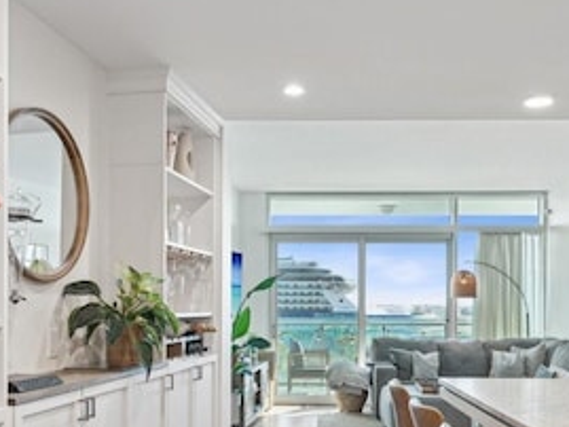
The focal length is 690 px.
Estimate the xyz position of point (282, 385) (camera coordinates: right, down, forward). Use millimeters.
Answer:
(-28, 2231, 8661)

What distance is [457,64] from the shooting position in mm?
3352

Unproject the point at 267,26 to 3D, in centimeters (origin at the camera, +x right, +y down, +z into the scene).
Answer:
(-7, -74, 292)

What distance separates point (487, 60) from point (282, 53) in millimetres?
944

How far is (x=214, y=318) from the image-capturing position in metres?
4.06

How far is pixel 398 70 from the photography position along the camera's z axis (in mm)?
3448

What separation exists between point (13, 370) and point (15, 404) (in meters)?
0.62

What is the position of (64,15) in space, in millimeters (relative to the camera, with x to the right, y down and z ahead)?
(-853, -749, 2823)

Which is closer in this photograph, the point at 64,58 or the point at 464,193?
the point at 64,58

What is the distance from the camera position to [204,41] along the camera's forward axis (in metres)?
3.09

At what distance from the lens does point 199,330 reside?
3.75 meters

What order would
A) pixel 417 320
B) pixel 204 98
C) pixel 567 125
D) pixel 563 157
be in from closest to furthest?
pixel 204 98
pixel 567 125
pixel 563 157
pixel 417 320

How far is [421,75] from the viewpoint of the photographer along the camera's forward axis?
3507 millimetres

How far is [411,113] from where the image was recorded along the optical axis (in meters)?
4.23

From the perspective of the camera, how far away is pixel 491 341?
7.84 m

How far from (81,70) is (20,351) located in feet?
4.34

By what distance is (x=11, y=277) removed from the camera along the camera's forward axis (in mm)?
2478

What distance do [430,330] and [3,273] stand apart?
23.8ft

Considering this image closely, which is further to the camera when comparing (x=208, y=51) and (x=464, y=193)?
(x=464, y=193)

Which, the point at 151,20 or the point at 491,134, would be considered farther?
the point at 491,134

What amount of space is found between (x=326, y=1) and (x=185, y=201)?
68.8 inches

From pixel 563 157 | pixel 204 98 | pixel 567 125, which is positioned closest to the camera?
pixel 204 98

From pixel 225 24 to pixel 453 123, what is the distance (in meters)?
2.98
